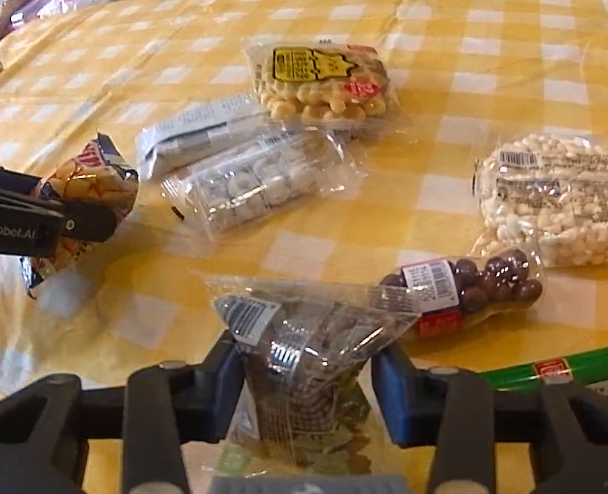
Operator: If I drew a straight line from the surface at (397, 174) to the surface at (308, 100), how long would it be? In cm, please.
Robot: Somewhere around 6.6 cm.
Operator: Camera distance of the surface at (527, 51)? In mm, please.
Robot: Looks like 344 mm.
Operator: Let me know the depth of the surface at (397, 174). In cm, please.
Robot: 28.2 cm from the camera.
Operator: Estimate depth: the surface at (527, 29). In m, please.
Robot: 0.366 m or so.
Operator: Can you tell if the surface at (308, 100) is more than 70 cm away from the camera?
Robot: Nope.
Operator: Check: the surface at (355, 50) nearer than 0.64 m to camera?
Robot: Yep.
